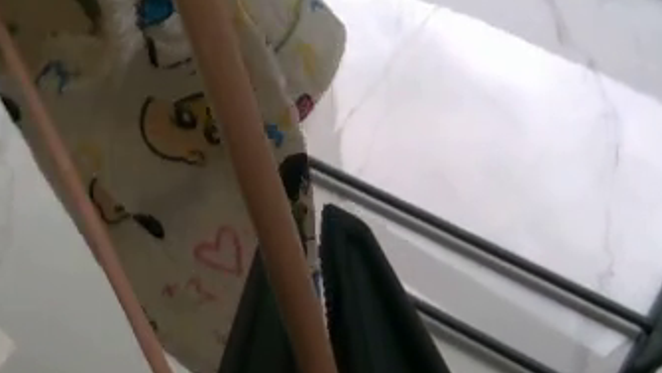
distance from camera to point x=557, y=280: 1.05 metres
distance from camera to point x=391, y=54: 1.29 metres
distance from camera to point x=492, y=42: 1.28 metres
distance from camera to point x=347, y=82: 1.27 metres
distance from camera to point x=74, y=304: 1.09 metres
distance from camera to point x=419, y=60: 1.28 metres
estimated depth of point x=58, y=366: 1.03 metres
